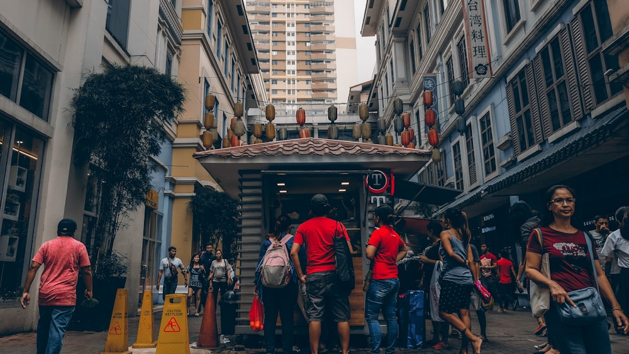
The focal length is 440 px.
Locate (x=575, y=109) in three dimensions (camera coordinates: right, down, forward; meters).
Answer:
(6.34, -1.63, 10.55)

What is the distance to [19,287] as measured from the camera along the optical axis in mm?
8078

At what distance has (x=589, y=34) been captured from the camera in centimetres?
1018

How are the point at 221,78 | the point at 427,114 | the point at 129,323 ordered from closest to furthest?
the point at 129,323 < the point at 427,114 < the point at 221,78

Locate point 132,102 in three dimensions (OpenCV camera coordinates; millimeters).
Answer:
(-4000, -1644, 9555)

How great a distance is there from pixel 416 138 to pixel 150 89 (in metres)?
20.0

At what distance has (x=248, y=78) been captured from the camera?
3584 centimetres

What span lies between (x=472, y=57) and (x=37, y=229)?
44.0 ft

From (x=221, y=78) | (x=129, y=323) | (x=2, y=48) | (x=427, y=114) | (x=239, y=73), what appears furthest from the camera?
(x=239, y=73)

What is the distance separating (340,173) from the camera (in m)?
7.60

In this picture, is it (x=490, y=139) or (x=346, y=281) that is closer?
(x=346, y=281)

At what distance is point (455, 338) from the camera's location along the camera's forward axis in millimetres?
7688

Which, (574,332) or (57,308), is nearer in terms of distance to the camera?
(574,332)

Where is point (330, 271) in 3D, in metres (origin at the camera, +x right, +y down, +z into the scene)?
(0.20, 1.16, 5.33)

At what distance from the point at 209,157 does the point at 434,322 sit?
4698 mm

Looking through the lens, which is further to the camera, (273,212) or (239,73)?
(239,73)

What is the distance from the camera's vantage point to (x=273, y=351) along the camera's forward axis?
5.70 meters

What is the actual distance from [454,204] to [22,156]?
14348 mm

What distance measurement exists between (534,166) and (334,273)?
7484 mm

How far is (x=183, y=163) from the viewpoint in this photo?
19109mm

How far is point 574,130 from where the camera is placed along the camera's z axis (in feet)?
34.9

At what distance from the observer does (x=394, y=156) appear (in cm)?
769

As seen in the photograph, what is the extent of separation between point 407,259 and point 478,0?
458 inches
